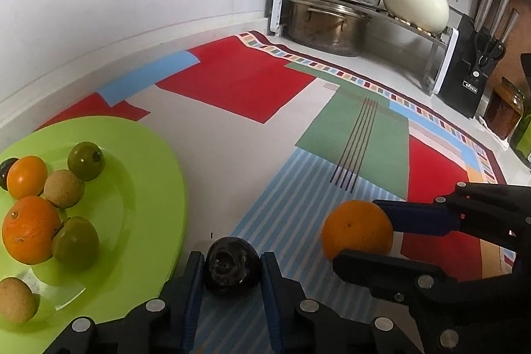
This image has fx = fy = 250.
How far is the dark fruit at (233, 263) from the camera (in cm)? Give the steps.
Physical size ≈ 2.8 cm
Edge pixels: (228, 296), (238, 237)
Size in the image = √((238 − 228)² + (296 − 237)²) = 60 px
Depth = focal length × physical size / size in the image = 250 × 2.8 / 60 = 11.7 cm
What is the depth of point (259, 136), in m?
0.214
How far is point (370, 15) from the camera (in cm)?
36.3
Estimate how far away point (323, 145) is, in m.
0.211
